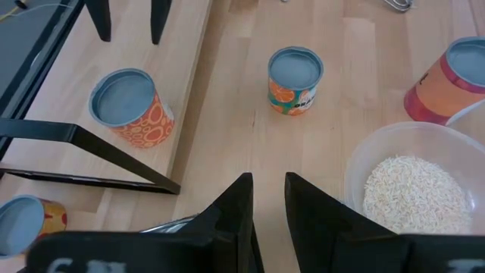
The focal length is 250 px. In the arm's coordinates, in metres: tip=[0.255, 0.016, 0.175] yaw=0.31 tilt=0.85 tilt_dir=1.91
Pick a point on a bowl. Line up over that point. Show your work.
Bowl: pixel (427, 140)
Spot straight below the gripper: (261, 234)
Error right in the picture ≈ 0.183 m
Error up in the picture ≈ 0.089 m
Picture right, in the arm's axes = (cos(yaw), sin(yaw)) = (cos(0.31), sin(0.31)) = (0.952, 0.305)
Picture up, in the arm's axes = (-sin(yaw), cos(yaw)) = (-0.305, 0.952)
Move = error right × picture right + error up × picture up = 0.183 × (0.952, 0.305) + 0.089 × (-0.305, 0.952) = (0.147, 0.141) m
New position = tip + move = (0.255, 0.016) + (0.147, 0.141) = (0.402, 0.157) m
Length of the move = √(0.147² + 0.141²) = 0.204 m
Lined up before the move (within 0.02 m)? 0.204 ≥ 0.02, so no
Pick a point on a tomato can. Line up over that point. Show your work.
Tomato can: pixel (295, 67)
Spot straight below the gripper: (261, 234)
Error right in the picture ≈ 0.047 m
Error up in the picture ≈ 0.181 m
Picture right, in the arm's axes = (cos(yaw), sin(yaw)) = (cos(0.31), sin(0.31)) = (0.952, 0.305)
Picture up, in the arm's axes = (-sin(yaw), cos(yaw)) = (-0.305, 0.952)
Move = error right × picture right + error up × picture up = 0.047 × (0.952, 0.305) + 0.181 × (-0.305, 0.952) = (-0.010, 0.187) m
New position = tip + move = (0.255, 0.016) + (-0.010, 0.187) = (0.245, 0.203) m
Length of the move = √((-0.010)² + 0.187²) = 0.187 m
Lined up before the move (within 0.02 m)? 0.187 ≥ 0.02, so no
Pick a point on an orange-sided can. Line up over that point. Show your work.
Orange-sided can: pixel (129, 108)
Spot straight below the gripper: (261, 234)
Error right in the picture ≈ -0.122 m
Error up in the picture ≈ 0.100 m
Picture right, in the arm's axes = (cos(yaw), sin(yaw)) = (cos(0.31), sin(0.31)) = (0.952, 0.305)
Picture up, in the arm's axes = (-sin(yaw), cos(yaw)) = (-0.305, 0.952)
Move = error right × picture right + error up × picture up = -0.122 × (0.952, 0.305) + 0.100 × (-0.305, 0.952) = (-0.147, 0.058) m
New position = tip + move = (0.255, 0.016) + (-0.147, 0.058) = (0.108, 0.074) m
Length of the move = √((-0.147)² + 0.058²) = 0.158 m
Lined up before the move (within 0.02 m)? 0.158 ≥ 0.02, so no
